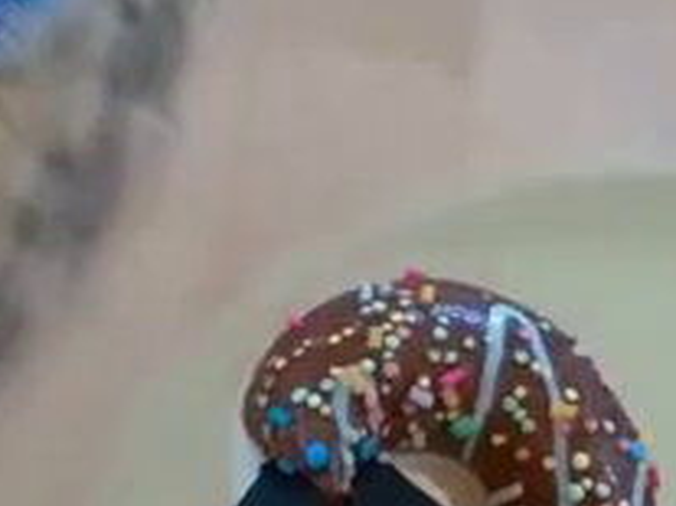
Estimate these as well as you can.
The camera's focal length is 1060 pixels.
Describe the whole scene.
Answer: A chocolate-coated donut with colourful sprinkles and pale icing lines sits at the bottom of the view, partly cut off by the edge, with dark gripper tips in front of it. Behind it is a blurry, pale greenish-beige rounded area on a pinkish-beige surface. A mottled dark grey and tan area with a bit of blue is at the upper left.
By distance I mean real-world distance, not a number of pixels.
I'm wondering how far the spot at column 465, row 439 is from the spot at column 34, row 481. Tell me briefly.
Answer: Estimated: 116 millimeters.
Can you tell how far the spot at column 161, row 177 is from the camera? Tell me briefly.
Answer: Roughly 215 millimeters from the viewpoint.
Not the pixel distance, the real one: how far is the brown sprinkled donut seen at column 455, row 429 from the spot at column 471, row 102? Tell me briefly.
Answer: About 141 millimeters.
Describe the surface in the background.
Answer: A blurry, pale pinkish-beige surface
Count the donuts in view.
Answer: There is one donut.
